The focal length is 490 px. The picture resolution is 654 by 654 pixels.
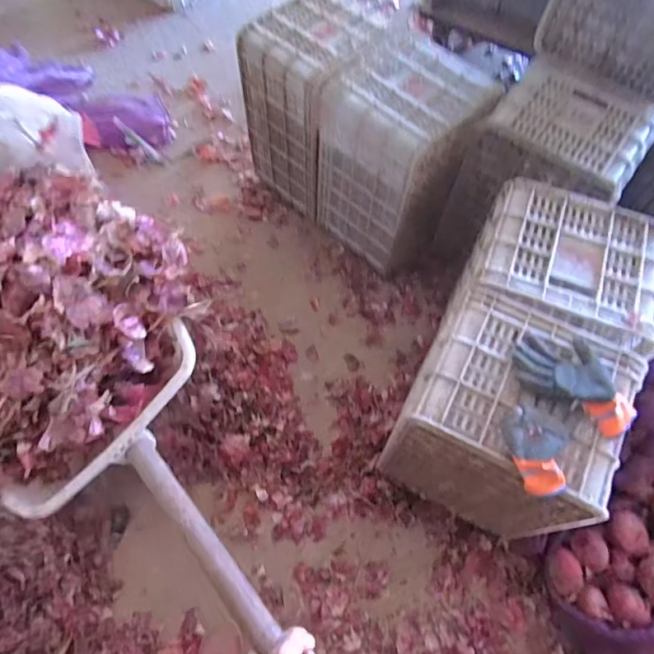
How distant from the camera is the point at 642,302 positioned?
93.9cm

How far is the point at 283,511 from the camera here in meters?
1.23

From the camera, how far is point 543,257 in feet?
3.25

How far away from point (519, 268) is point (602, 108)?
0.57m

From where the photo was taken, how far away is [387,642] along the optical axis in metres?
1.11

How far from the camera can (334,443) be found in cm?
130.3

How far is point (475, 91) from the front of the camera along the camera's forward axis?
1.22 m

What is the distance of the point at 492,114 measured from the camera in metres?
1.20

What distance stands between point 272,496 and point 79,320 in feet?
2.54

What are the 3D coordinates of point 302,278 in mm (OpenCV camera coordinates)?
(-78, -154, 1572)

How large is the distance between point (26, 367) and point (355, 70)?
3.356 ft

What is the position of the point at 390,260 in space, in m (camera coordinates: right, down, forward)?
(0.190, -0.198, 1.465)

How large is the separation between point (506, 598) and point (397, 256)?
3.039 feet

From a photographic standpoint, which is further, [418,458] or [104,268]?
[418,458]

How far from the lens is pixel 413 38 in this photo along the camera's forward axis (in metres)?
1.31

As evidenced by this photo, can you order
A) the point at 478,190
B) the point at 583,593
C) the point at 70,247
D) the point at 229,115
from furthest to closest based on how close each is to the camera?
the point at 229,115
the point at 478,190
the point at 583,593
the point at 70,247

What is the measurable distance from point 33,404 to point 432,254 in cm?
125.2

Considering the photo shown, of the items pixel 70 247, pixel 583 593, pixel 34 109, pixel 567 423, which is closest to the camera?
pixel 70 247

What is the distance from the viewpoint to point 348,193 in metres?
1.40

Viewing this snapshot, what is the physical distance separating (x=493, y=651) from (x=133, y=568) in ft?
2.77

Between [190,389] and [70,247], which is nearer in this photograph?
[70,247]

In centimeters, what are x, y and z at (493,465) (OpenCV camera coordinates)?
(27.4, 22.8, 80.7)

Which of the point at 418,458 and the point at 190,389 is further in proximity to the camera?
the point at 190,389
